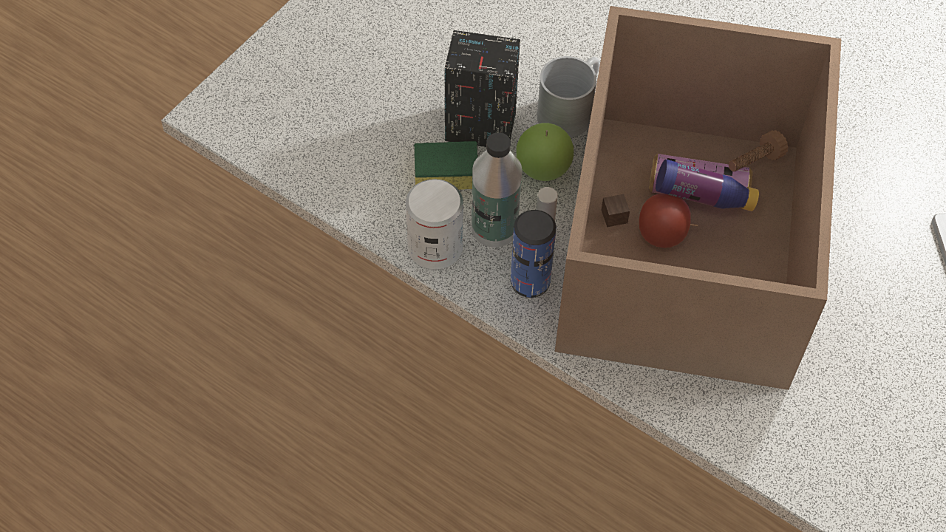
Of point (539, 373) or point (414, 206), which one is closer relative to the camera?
point (414, 206)

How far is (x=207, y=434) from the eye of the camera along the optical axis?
2553mm

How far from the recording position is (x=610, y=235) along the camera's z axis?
1.933 metres

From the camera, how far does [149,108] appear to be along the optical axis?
294.9cm

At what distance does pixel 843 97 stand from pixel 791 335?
1.692 feet

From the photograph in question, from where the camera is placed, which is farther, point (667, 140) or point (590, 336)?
point (667, 140)

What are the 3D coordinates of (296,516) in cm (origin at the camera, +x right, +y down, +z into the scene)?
(-30.5, 43.2, 247.2)

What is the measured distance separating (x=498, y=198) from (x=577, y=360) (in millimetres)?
231

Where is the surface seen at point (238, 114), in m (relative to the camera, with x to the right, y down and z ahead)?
(-0.334, -0.215, 2.039)

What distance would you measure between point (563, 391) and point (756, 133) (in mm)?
767

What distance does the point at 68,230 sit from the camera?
9.136 ft

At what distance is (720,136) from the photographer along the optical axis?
202.6 cm

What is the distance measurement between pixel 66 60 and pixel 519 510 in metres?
1.378

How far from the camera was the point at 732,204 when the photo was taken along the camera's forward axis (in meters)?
1.877

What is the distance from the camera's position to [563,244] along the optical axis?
1927 mm

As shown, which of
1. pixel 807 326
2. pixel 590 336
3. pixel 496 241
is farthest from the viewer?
pixel 496 241

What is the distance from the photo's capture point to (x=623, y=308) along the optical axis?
1720 millimetres
